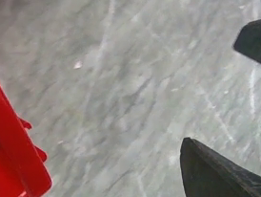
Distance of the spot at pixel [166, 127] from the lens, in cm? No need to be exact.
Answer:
It's roughly 29 cm from the lens.
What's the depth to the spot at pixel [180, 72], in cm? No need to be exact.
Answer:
Close to 28 cm.
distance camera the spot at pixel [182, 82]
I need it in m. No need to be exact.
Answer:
0.29 m or so.
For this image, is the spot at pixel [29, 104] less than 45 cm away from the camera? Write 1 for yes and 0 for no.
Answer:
1
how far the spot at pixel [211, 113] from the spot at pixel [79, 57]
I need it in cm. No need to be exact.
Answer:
approx 14 cm
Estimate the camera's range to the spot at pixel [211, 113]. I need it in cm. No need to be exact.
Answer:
32 cm, roughly.
